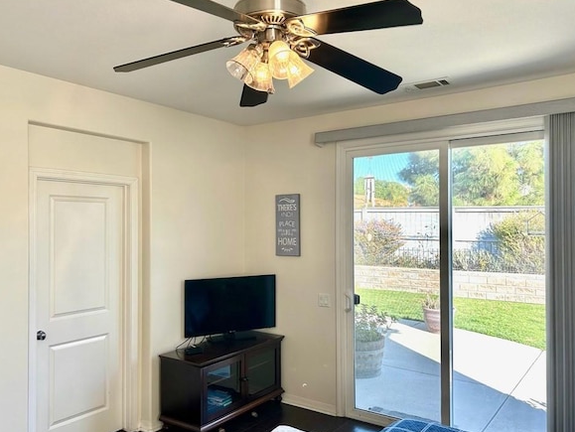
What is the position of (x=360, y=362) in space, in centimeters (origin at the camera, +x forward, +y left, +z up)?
(381, -62, -124)

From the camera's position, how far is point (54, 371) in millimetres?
3190

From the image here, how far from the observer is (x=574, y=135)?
2821mm

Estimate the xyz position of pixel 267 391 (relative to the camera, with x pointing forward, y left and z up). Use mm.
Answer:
(3997, 174, -1547)

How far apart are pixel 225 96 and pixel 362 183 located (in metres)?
1.31

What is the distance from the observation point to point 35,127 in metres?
3.04

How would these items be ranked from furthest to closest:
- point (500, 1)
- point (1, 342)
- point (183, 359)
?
point (183, 359), point (1, 342), point (500, 1)

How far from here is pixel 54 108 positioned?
3044 millimetres

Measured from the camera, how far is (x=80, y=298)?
335 cm

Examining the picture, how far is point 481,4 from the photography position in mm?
1975

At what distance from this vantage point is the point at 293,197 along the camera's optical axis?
414 cm

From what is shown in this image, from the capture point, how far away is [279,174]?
4.25m

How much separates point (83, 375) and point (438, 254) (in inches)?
109

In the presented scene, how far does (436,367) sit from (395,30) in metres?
2.46

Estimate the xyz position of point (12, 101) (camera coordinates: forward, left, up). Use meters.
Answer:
(2.84, 1.69, 0.70)

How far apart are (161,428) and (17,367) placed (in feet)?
4.09

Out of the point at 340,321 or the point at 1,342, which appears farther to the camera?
the point at 340,321

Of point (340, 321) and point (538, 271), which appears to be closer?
point (538, 271)

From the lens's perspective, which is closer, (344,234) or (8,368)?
(8,368)

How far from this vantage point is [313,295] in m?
4.02

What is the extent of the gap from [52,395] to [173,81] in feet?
7.60

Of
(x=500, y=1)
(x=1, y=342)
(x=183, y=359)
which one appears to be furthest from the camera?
(x=183, y=359)

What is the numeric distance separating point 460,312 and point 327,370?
4.18 ft
